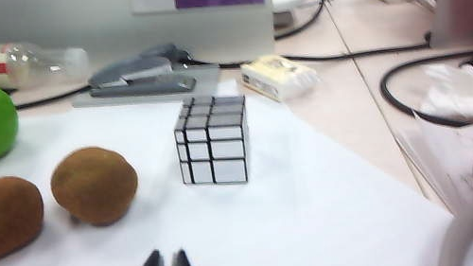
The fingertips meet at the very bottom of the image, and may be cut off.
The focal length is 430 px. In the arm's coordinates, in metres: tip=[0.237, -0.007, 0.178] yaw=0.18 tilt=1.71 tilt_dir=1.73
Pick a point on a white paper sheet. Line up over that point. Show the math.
White paper sheet: pixel (323, 237)
Where the gripper would land: below the picture
Offset right in the picture ≈ 0.068 m
Offset up in the picture ≈ 0.169 m
Picture right, in the arm's axes = (cos(yaw), sin(yaw)) = (cos(0.18), sin(0.18)) = (0.984, 0.179)
Picture up, in the arm's axes = (-sin(yaw), cos(yaw)) = (-0.179, 0.984)
Move = offset right × picture right + offset up × picture up = 0.068 × (0.984, 0.179) + 0.169 × (-0.179, 0.984) = (0.037, 0.178) m
Goal = tip + move = (0.237, -0.007) + (0.037, 0.178) = (0.274, 0.171) m
Distance to move = √(0.037² + 0.178²) = 0.182 m
Lined up already (within 0.02 m)? 0.182 ≥ 0.02, so no
